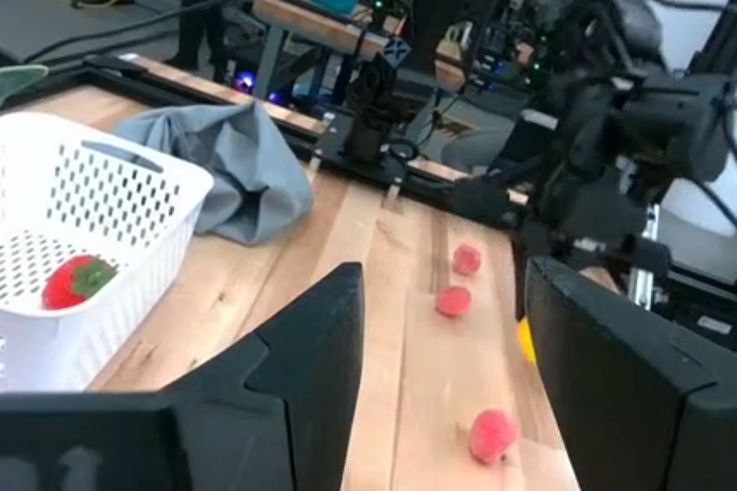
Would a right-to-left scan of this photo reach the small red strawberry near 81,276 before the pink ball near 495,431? no
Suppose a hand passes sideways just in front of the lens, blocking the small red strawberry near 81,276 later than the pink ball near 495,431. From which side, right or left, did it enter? right
